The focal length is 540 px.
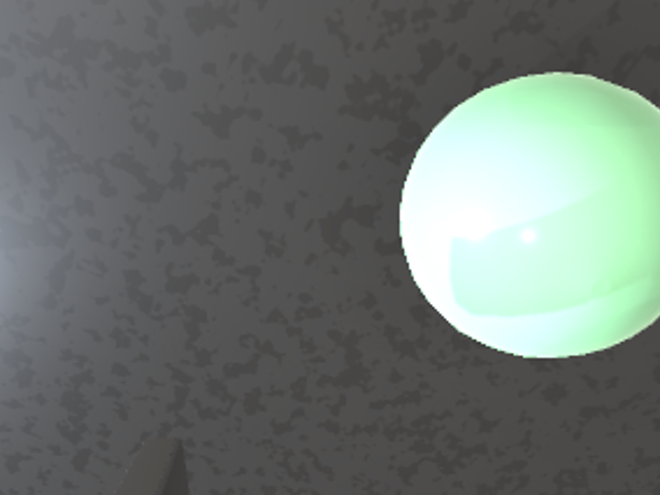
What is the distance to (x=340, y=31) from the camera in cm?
14.5

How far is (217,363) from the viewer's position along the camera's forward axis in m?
0.19

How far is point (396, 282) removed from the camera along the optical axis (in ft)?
0.58

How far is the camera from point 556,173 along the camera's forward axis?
10.1 cm

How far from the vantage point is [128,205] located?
0.545 feet

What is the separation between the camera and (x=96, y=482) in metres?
0.22

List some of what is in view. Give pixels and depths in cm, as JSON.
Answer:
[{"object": "ball", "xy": [554, 214], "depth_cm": 10.0}]
